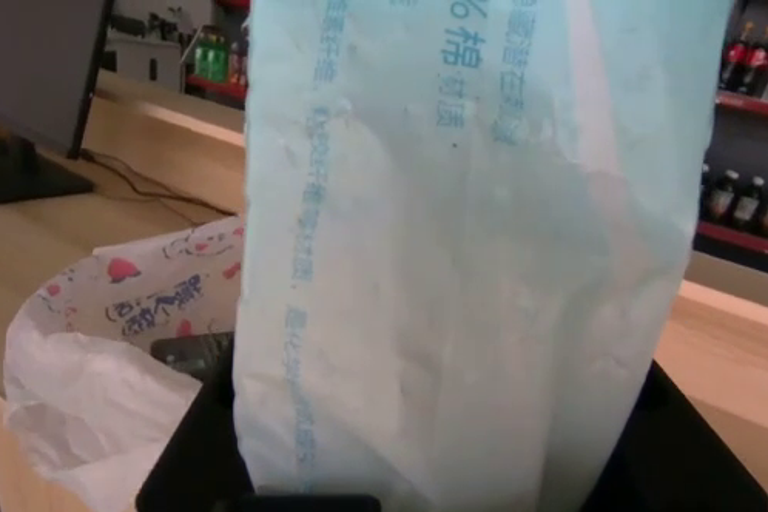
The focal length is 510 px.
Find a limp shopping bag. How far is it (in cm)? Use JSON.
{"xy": [99, 401], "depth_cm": 33.1}
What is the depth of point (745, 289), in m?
0.524
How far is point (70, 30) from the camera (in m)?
0.677
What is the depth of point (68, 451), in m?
0.335
